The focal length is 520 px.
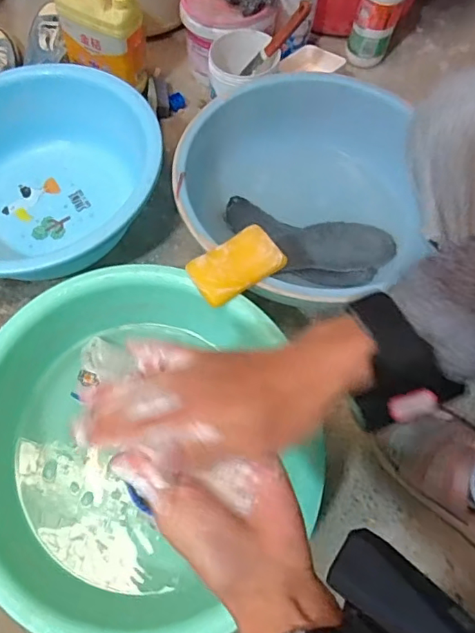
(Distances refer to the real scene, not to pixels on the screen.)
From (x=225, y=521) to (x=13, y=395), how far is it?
38.6 centimetres

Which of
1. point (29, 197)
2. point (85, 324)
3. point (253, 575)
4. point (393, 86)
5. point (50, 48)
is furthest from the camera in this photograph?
point (393, 86)

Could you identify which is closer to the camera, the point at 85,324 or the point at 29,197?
the point at 85,324

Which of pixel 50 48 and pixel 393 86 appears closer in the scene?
pixel 50 48

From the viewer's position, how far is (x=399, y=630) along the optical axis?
0.896 feet

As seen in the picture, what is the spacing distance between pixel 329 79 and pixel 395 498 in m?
0.546

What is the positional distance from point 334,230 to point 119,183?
0.322m

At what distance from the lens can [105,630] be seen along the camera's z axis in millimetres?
476

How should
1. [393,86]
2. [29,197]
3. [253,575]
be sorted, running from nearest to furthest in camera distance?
[253,575] < [29,197] < [393,86]

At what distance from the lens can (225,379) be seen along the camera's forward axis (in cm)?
33.4

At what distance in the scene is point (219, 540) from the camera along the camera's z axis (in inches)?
11.66

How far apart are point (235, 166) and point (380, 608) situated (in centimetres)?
61.1

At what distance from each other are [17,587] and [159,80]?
77.9cm

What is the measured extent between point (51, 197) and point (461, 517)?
67.4 centimetres

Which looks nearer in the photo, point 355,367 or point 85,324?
point 355,367

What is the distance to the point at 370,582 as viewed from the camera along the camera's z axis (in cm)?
28.8

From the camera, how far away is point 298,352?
13.31 inches

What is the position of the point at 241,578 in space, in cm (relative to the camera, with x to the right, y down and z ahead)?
(-0.3, 13.4, 29.7)

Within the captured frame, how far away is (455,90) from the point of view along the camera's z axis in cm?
35.8

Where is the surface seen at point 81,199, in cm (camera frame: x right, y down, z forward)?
(-25.2, -19.1, 77.4)

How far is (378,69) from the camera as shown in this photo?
939mm

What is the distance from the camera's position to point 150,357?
14.84 inches

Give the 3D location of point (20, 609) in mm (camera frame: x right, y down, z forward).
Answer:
(-194, 251, 462)
